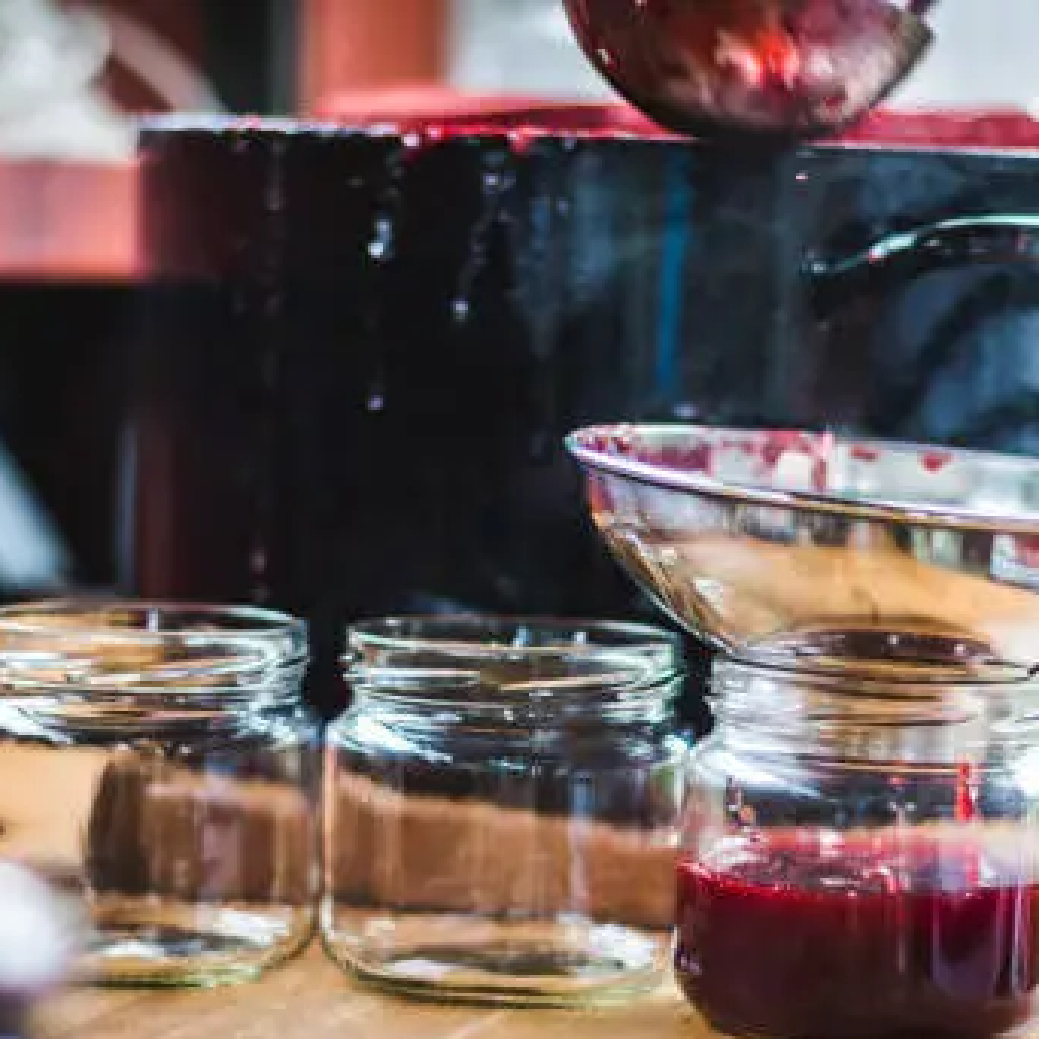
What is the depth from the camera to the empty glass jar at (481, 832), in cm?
83.5
